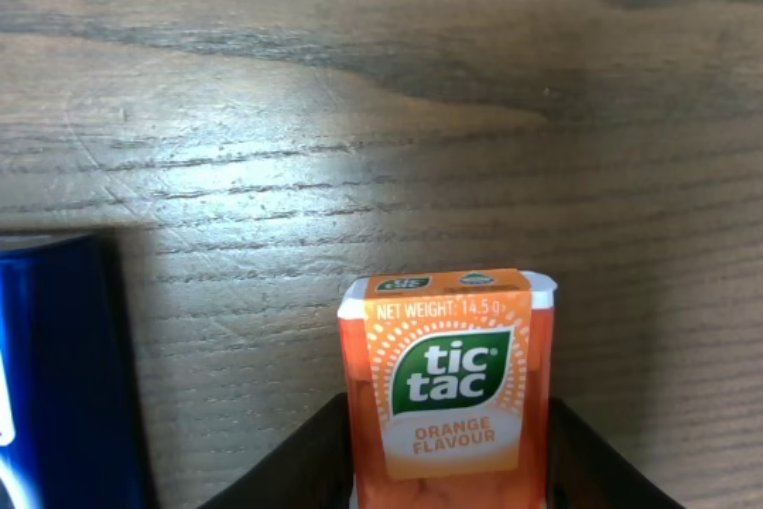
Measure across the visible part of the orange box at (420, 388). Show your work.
Physical size ≈ 3.5 cm
Opposite edges: (348, 388), (548, 388)
Apparent size = 548 - 348 = 200 px
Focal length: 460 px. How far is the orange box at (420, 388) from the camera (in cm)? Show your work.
Depth = focal length * physical size / apparent size = 460 * 3.5 / 200 = 8.1 cm
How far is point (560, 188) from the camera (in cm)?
9.4
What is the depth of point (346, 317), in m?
0.075
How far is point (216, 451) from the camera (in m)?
0.095
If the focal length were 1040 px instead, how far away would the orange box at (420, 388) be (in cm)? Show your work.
Depth = focal length * physical size / apparent size = 1040 * 3.5 / 200 = 18.2 cm
